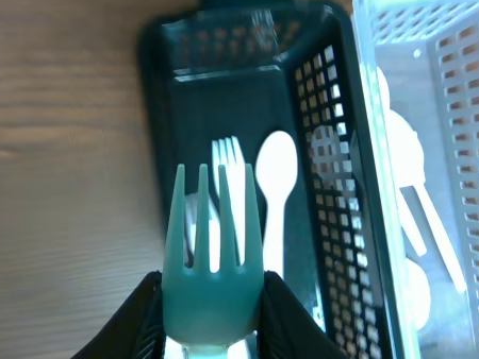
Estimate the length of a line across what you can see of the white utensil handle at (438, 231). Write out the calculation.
Physical size ≈ 10.3 cm
Endpoints: (419, 184), (463, 291)
Apparent size = √((463 − 419)² + (291 − 184)²) = 116 px
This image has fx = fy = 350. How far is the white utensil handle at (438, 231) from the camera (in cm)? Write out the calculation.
Depth = focal length × physical size / apparent size = 350 × 10.3 / 116 = 31.1 cm
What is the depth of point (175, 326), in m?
0.082
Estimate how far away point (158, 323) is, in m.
0.081
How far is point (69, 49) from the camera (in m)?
0.268
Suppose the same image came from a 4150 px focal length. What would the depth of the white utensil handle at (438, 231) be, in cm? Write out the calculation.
Depth = focal length × physical size / apparent size = 4150 × 10.3 / 116 = 368.5 cm
